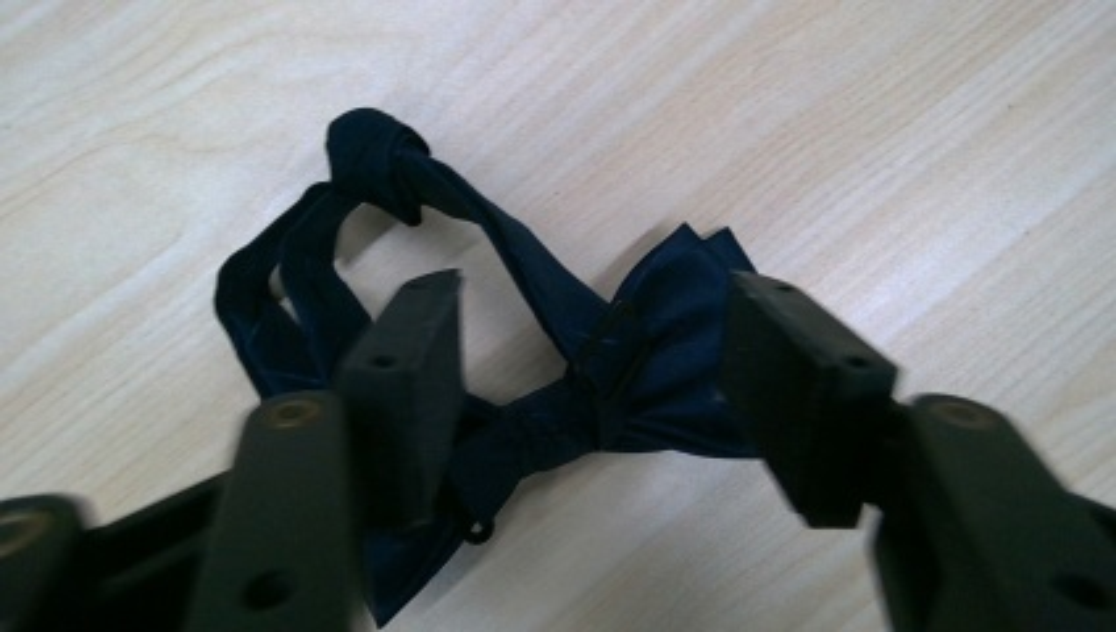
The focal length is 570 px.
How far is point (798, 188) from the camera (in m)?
0.14
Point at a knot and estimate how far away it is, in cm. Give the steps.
Location: (369, 138)
Endpoints: (362, 197), (400, 125)
Size in the image = sqrt((400 - 362)^2 + (197 - 125)^2) = 81 px
Real size ≈ 1.5 cm
Depth = focal length * real size / size in the image = 570 * 1.5 / 81 = 10.6 cm
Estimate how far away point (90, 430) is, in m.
0.13
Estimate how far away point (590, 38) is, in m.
0.14
